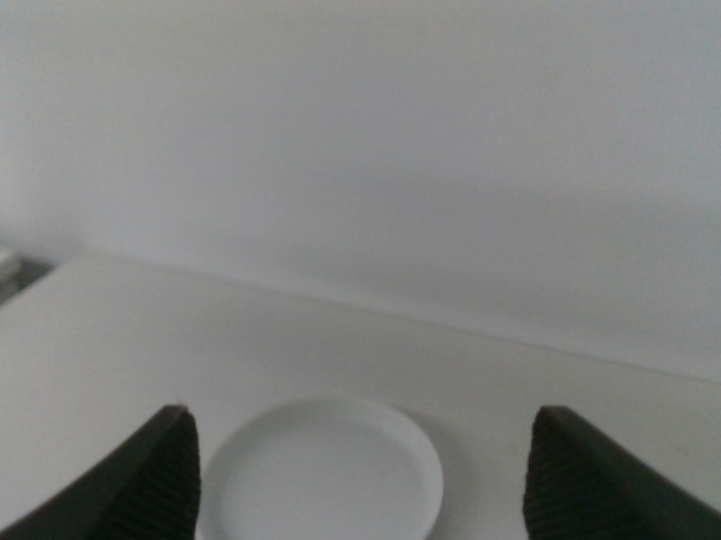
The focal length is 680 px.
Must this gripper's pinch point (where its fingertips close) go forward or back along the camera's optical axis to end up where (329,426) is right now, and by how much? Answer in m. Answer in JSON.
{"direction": "forward", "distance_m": 0.450}

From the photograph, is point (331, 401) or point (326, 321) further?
point (326, 321)

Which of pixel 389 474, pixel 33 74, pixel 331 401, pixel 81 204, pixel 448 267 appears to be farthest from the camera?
pixel 81 204

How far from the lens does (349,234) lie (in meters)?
0.72

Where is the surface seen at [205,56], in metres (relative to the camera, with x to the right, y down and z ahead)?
(-0.156, -0.214, 0.676)

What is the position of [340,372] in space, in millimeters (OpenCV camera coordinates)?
(-19, 98, 647)

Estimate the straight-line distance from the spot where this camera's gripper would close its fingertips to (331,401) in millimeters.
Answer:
469

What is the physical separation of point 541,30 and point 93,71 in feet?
1.61

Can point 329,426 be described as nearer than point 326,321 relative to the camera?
Yes

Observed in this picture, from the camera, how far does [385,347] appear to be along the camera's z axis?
678 millimetres

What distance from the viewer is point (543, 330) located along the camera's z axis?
669 millimetres

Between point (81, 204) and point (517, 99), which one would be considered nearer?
point (517, 99)

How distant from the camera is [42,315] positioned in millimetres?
751

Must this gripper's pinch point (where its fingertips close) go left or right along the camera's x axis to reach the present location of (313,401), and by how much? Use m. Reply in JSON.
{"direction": "left", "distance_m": 0.042}

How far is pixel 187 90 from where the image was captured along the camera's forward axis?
71.0 cm

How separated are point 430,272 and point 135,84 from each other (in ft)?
1.24

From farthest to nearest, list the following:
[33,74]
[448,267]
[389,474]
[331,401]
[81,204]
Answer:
[81,204], [33,74], [448,267], [331,401], [389,474]

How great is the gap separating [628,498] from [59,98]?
84.5 centimetres

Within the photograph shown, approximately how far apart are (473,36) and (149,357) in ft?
1.39

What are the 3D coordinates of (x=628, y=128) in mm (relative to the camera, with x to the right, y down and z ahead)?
(209, -111, 543)

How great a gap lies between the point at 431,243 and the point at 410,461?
0.23m

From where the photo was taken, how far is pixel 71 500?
3.24 inches

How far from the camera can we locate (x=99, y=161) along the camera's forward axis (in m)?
0.83

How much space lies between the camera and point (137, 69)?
72.2cm

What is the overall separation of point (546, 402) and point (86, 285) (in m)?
0.53

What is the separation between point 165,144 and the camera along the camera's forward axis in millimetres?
764

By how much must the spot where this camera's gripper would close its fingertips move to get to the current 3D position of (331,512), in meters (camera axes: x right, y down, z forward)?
(-0.023, 0.148, 0.384)
